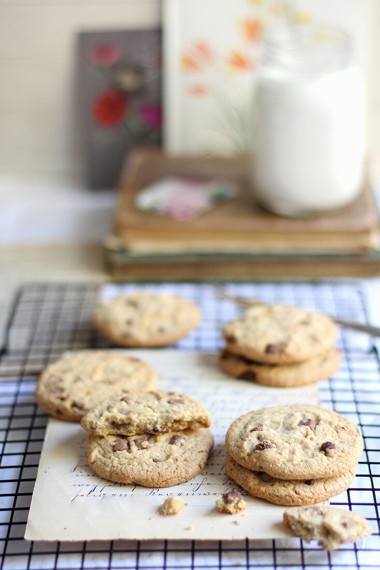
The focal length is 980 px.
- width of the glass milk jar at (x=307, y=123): 7.8 cm
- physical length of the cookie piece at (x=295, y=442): 7.2 cm
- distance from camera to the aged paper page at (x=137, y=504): 50.5 cm
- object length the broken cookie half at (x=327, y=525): 4.4 cm
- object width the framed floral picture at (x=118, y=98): 7.3 cm
